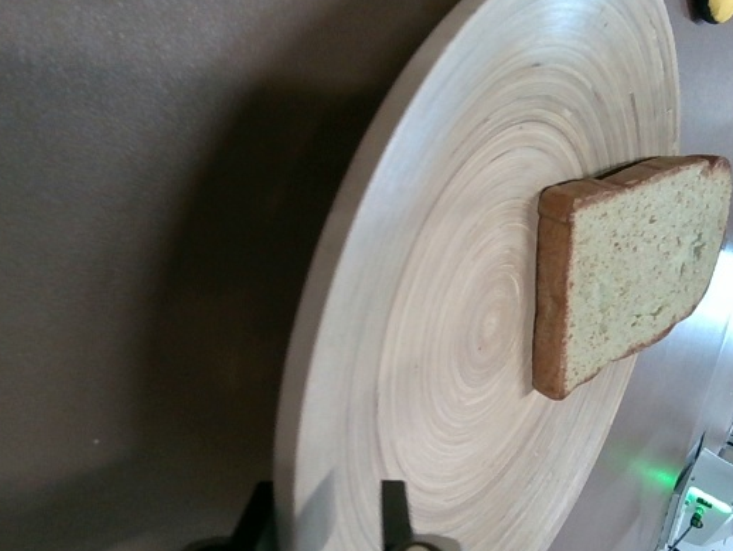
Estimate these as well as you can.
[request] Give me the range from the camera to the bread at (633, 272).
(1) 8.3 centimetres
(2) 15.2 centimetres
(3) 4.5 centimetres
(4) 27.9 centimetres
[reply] (4) 27.9 centimetres
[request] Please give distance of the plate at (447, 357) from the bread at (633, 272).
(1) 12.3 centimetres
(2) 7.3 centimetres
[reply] (1) 12.3 centimetres
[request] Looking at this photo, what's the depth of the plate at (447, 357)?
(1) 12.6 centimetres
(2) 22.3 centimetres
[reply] (2) 22.3 centimetres
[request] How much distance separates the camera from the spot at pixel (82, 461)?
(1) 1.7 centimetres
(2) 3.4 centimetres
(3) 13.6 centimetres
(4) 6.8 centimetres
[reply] (3) 13.6 centimetres
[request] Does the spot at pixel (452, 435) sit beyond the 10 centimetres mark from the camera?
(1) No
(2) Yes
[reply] (2) Yes
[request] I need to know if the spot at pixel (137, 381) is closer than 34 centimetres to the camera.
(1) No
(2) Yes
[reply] (2) Yes
